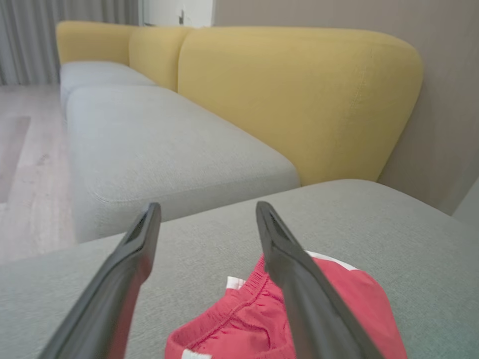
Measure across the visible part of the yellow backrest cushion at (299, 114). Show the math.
True span ~ 44.5 cm
Edges: (298, 173), (301, 28)
Span in the image = sqrt((301 - 298)**2 + (173 - 28)**2) = 145 px
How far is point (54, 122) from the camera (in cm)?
173.3
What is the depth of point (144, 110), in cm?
87.8
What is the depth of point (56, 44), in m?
2.735
